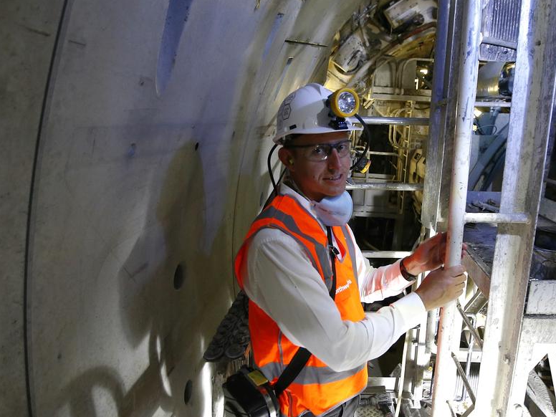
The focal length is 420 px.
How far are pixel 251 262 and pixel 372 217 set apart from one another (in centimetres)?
828

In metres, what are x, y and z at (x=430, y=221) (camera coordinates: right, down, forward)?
(1.04, 0.09, 2.86)

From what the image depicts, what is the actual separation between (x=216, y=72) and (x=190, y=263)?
1.03 m

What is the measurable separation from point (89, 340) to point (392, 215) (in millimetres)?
7791

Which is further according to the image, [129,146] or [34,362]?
[129,146]

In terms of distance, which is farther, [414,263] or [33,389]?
[414,263]

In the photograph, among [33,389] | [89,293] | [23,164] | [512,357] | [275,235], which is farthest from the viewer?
[512,357]

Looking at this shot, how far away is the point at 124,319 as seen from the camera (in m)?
1.66

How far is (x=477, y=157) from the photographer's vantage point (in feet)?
15.3

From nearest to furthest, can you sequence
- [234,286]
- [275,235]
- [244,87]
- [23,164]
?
[23,164]
[275,235]
[244,87]
[234,286]

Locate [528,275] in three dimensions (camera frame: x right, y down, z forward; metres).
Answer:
(1.15, 0.31, 1.92)

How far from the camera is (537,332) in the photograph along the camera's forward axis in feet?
6.53

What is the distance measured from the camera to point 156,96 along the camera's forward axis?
1483mm

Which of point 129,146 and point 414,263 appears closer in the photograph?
point 129,146

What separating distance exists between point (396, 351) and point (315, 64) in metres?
4.76

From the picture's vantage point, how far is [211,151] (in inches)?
90.7

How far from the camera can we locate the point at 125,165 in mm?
1439

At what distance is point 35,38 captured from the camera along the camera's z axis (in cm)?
92

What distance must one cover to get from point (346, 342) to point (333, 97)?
1.03m

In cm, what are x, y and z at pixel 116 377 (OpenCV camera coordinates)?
(-64, 67, 166)

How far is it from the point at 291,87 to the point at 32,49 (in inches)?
118

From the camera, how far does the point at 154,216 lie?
179 centimetres

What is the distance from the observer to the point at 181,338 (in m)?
2.31
